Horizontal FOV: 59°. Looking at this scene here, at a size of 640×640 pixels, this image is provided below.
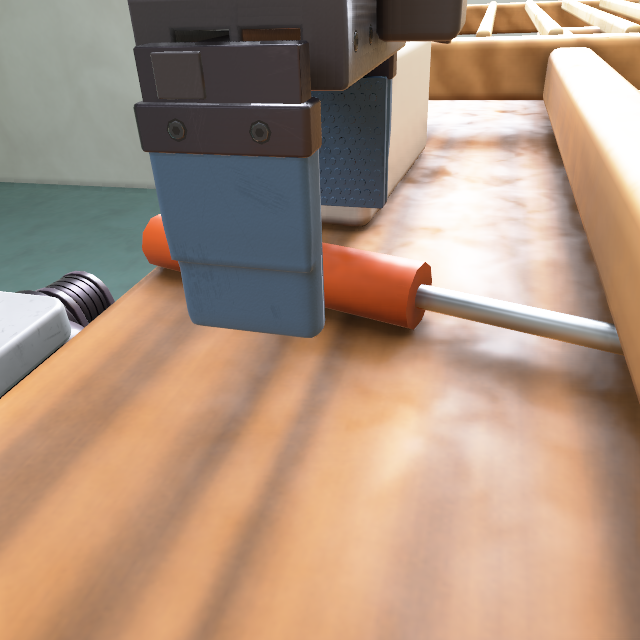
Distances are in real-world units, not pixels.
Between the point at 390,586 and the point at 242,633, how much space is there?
0.116ft

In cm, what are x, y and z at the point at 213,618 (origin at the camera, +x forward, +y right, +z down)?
(12.7, -2.4, 6.8)

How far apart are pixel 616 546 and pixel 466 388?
0.068 meters

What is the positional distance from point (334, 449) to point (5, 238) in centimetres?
273.6

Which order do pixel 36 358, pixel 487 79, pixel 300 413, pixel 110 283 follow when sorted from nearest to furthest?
pixel 300 413, pixel 487 79, pixel 36 358, pixel 110 283

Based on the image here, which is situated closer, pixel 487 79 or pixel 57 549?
pixel 57 549

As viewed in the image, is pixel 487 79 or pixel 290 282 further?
pixel 487 79

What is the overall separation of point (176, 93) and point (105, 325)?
0.144 m

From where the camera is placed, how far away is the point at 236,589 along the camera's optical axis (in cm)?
13.3

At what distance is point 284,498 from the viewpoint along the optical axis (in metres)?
0.156

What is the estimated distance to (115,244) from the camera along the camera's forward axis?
2.367 metres

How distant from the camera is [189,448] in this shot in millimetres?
175

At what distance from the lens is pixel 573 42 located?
0.461 m

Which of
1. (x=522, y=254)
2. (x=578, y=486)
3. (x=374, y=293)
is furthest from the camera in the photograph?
(x=522, y=254)

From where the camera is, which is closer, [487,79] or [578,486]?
[578,486]

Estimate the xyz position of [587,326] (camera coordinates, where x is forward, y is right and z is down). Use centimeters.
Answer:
(19.2, 9.2, 0.2)

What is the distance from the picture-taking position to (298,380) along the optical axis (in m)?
0.202

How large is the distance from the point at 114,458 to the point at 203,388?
1.57 inches

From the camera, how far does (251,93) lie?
4.71 inches

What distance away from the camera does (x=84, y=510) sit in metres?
0.156

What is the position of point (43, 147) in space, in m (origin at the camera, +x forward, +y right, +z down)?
(3.070, -1.515, -0.945)

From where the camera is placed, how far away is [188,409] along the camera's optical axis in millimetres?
191

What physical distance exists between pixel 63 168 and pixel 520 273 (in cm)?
332.1
